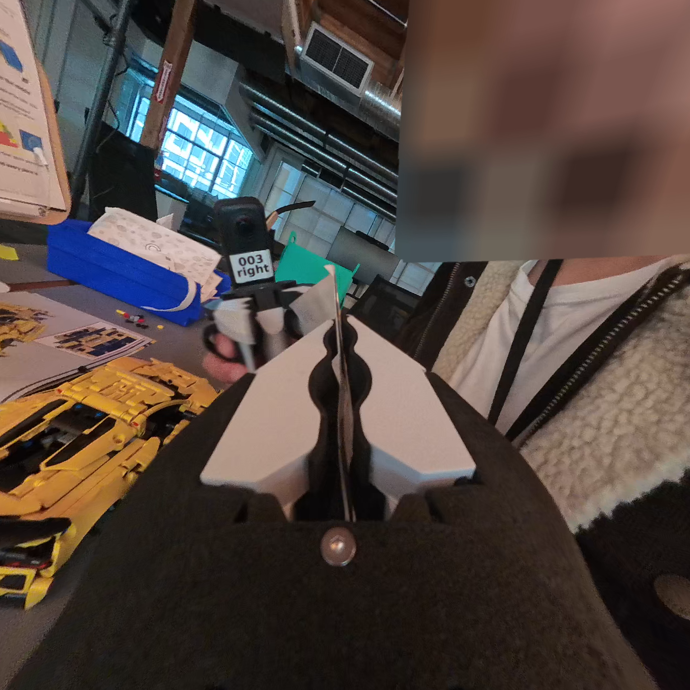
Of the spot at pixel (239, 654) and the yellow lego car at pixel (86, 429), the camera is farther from the yellow lego car at pixel (86, 429).
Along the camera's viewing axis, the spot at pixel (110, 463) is 21.7 cm out.
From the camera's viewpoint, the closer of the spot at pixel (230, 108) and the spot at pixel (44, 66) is the spot at pixel (44, 66).
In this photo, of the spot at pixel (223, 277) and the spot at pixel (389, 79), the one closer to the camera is the spot at pixel (223, 277).
